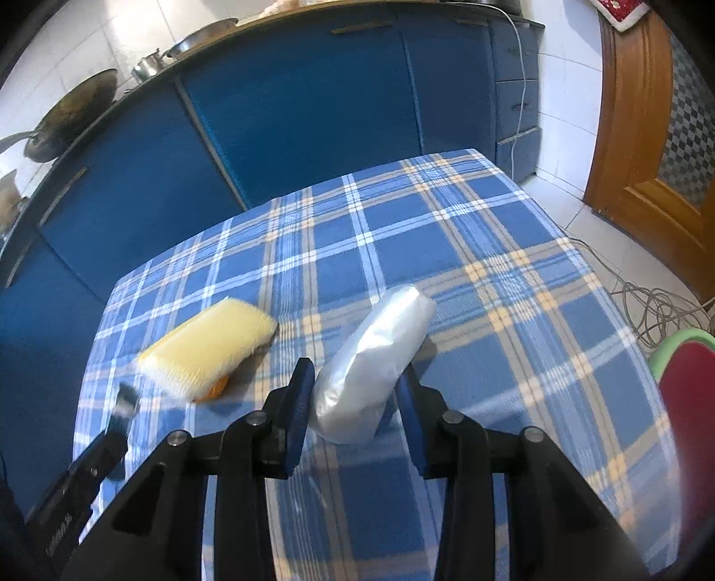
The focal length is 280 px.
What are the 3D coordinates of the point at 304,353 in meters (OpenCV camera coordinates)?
(-0.031, 0.037, 0.170)

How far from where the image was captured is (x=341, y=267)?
0.21 metres

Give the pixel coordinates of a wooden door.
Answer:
(635, 134)

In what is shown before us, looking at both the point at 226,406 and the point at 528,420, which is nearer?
the point at 528,420

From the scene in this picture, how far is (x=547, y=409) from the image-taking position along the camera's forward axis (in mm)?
108

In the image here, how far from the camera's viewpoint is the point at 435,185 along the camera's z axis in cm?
24.1

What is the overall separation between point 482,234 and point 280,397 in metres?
0.18

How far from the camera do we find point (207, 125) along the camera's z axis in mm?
355

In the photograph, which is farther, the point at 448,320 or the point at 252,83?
the point at 252,83

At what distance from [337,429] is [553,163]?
1.42 m

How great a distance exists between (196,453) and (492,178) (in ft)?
0.97

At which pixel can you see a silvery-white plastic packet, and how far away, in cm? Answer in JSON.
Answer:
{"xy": [376, 358], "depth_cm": 9.7}

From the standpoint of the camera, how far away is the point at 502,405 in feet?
0.39

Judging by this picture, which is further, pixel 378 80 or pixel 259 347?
pixel 378 80

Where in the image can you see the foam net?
(206, 344)

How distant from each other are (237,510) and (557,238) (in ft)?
0.79

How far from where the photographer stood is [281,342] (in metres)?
0.18

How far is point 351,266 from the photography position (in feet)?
0.67

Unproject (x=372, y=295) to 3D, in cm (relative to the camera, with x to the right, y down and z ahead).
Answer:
(1.2, 0.0, 18.3)

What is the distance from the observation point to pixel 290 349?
17.4 cm
